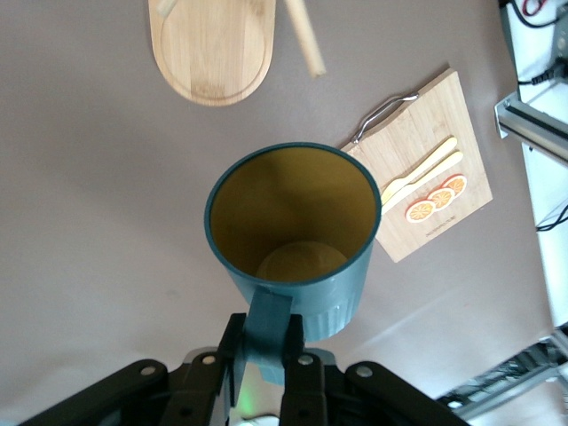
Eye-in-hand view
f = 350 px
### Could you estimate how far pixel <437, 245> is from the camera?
30.5 inches.

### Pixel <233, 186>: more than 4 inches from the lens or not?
Yep.

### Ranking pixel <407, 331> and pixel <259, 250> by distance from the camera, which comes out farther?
Pixel <407, 331>.

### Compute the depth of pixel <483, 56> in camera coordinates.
20.2 inches.

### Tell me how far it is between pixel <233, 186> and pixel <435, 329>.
41.5 inches.

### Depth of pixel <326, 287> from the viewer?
5.8 inches.

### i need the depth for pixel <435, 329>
41.2 inches.

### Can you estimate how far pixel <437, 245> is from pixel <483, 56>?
15.9 inches.

